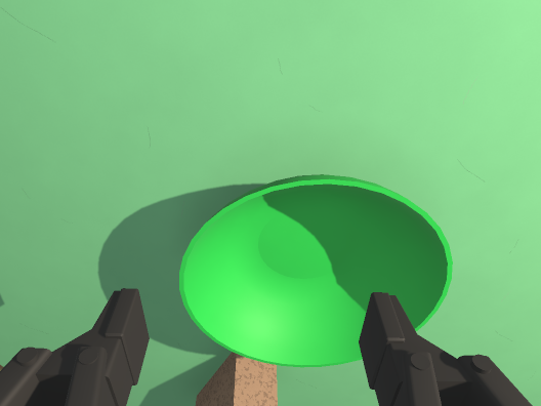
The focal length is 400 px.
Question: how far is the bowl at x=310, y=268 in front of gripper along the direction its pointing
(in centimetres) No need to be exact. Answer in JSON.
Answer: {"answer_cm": 15}

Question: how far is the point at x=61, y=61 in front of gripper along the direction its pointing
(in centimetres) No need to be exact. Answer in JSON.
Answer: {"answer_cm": 15}

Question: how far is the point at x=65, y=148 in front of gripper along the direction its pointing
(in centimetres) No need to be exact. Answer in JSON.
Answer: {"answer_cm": 15}

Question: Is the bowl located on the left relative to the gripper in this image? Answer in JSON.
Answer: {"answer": false}

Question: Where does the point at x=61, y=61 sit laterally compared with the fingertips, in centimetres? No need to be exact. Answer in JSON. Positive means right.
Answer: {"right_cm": -11}

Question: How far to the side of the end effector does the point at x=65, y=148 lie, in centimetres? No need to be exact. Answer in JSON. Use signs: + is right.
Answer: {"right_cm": -12}

